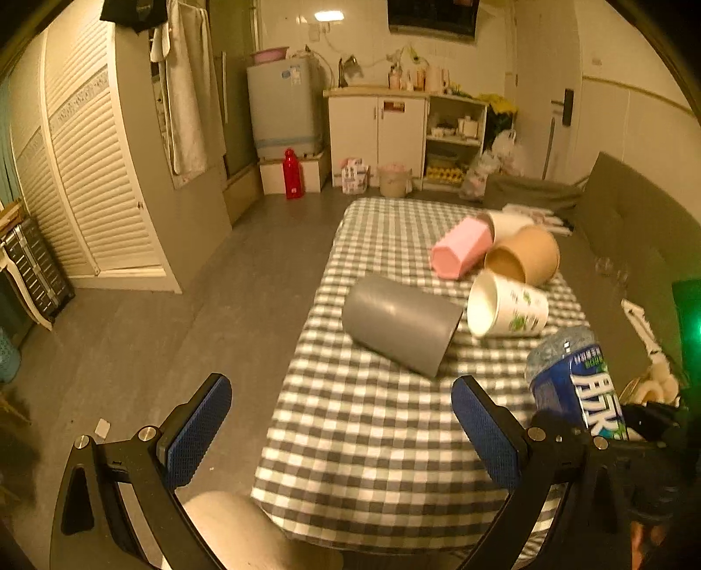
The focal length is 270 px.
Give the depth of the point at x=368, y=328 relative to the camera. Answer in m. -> Approximately 0.235 metres.
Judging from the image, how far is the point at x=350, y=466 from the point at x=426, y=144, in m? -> It comes to 2.248 metres.
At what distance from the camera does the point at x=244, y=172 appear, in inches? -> 66.7 inches or so.
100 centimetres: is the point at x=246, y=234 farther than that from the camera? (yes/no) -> Yes.
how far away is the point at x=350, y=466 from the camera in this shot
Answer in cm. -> I'd say 18.2 centimetres.
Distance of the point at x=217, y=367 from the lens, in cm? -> It's 85.1 centimetres away.
